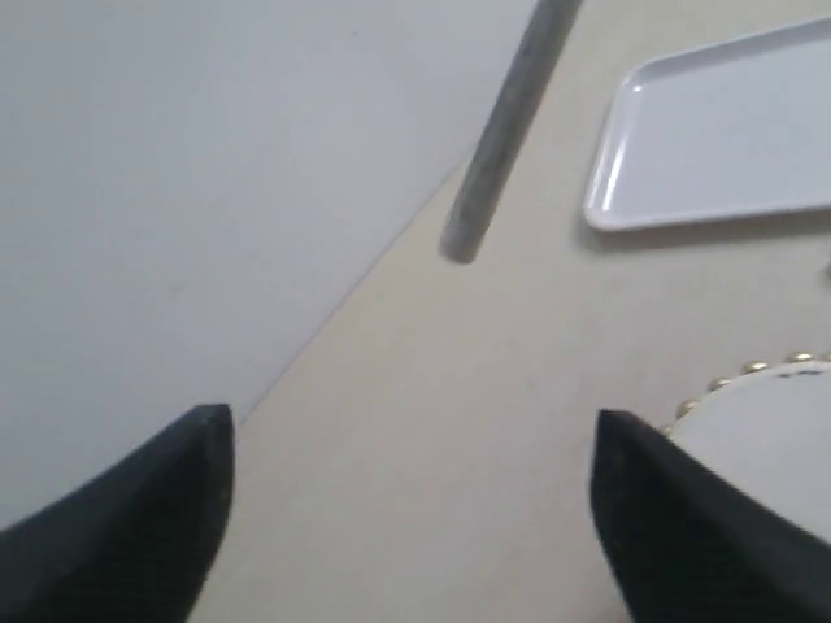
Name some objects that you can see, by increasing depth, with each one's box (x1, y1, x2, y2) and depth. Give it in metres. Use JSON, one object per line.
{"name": "white plate", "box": [670, 361, 831, 543], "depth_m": 0.228}
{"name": "white tray", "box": [584, 18, 831, 231], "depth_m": 0.466}

